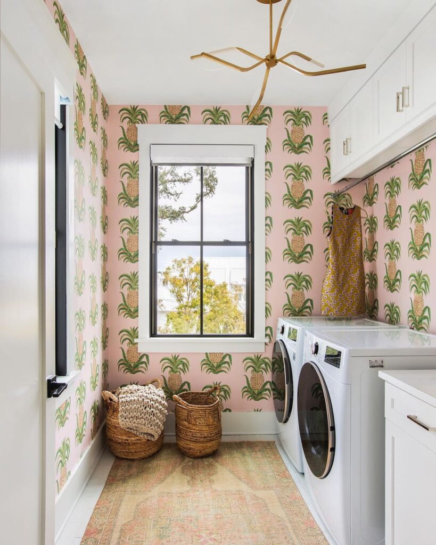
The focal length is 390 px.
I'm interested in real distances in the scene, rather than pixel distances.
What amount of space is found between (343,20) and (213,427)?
2525mm

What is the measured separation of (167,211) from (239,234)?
24.0 inches

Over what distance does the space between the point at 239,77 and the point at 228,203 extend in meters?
0.93

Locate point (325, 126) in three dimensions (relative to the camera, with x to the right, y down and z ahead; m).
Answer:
(0.85, -1.16, 3.08)

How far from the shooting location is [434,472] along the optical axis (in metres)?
1.22

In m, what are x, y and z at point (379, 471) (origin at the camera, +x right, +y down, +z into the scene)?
(0.69, 0.85, 1.67)

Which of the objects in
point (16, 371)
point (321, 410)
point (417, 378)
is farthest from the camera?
point (321, 410)

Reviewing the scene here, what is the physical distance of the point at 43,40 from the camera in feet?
3.94

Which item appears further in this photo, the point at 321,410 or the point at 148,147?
the point at 148,147

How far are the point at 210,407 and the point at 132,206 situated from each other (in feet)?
5.25

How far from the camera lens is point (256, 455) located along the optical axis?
8.91ft

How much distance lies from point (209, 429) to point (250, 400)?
530mm

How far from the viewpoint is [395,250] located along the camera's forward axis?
8.28 ft

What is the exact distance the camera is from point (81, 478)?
2256mm

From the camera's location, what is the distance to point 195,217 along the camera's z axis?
10.2 feet

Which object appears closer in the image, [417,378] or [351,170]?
[417,378]

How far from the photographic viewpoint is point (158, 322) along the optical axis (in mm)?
3104

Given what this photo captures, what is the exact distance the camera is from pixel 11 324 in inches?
37.6

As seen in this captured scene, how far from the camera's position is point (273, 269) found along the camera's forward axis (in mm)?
3070

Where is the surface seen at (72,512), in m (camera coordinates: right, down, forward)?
(-0.77, 1.27, 2.05)

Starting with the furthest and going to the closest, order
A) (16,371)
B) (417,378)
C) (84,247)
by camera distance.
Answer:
(84,247) → (417,378) → (16,371)

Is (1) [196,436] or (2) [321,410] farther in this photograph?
(1) [196,436]

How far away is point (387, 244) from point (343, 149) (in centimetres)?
75
